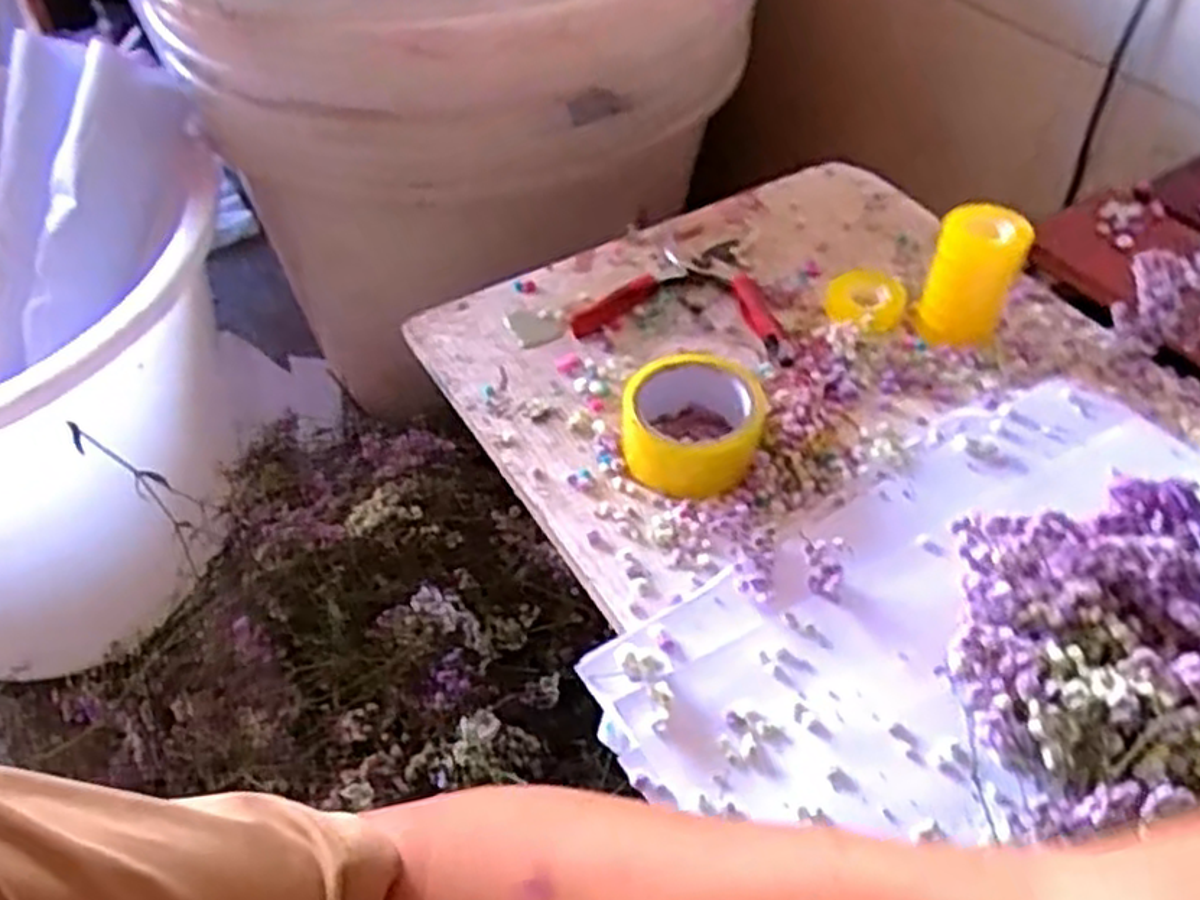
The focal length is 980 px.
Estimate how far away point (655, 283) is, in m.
0.798
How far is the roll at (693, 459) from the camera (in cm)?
68.6
